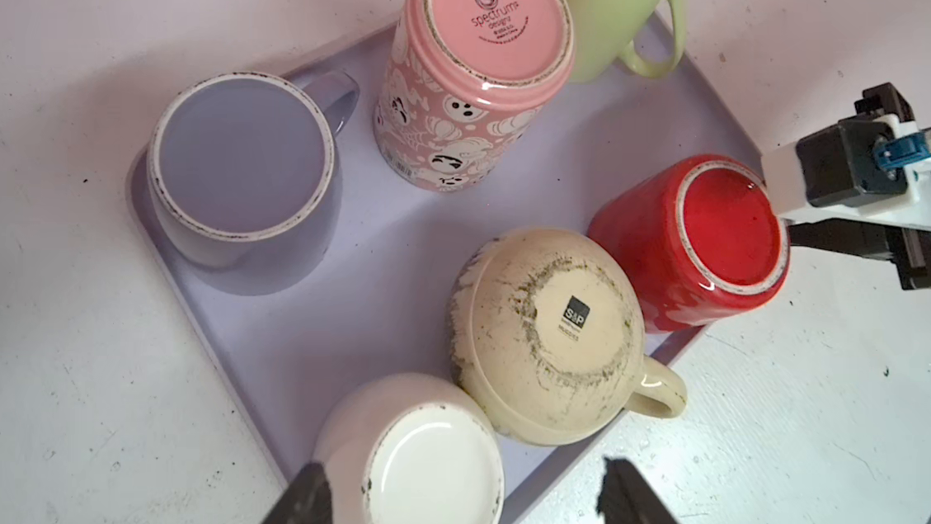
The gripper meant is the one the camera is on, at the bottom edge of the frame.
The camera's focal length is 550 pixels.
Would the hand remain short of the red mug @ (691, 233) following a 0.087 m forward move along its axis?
yes
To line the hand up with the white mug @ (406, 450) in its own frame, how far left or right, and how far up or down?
left by 0.021 m / down by 0.084 m
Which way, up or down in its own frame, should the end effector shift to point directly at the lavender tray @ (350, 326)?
down
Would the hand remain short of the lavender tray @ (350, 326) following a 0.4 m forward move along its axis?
no
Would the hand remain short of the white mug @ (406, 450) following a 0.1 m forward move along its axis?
no
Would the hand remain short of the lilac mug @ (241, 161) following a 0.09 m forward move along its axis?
yes
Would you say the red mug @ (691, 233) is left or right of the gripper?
right
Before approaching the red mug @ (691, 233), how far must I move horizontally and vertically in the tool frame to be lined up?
right by 0.119 m / down by 0.064 m
